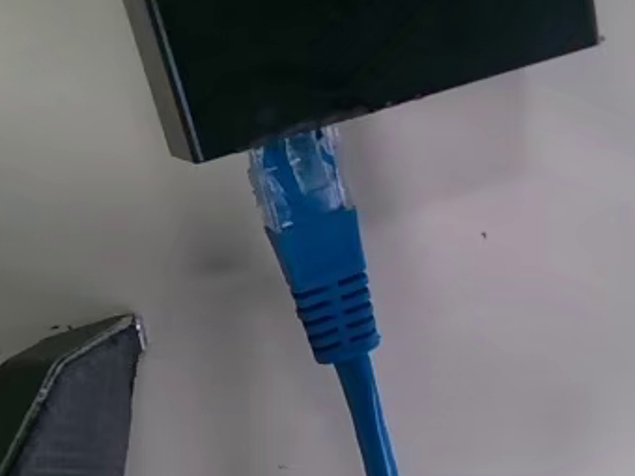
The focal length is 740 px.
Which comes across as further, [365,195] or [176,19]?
[365,195]

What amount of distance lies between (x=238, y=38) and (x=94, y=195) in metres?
0.031

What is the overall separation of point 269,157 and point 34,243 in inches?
1.29

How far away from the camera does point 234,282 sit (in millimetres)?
103

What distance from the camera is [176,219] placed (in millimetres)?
99

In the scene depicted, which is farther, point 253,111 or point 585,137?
point 585,137

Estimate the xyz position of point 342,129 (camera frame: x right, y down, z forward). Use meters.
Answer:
(0.003, -0.015, 0.105)

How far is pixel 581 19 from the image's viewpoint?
0.090m

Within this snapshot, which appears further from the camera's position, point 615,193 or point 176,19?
point 615,193

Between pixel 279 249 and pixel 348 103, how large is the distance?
21 millimetres

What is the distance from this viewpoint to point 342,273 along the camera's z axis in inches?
3.70

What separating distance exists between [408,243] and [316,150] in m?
0.028

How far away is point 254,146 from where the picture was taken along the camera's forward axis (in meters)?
0.080

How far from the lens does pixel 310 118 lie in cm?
8.1

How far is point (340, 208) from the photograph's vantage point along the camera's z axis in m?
0.092

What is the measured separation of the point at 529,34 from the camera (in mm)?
88

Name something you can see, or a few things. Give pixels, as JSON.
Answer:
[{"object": "blue Ethernet cable", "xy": [355, 389]}]

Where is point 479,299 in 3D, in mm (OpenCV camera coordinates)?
(25, 10, 116)
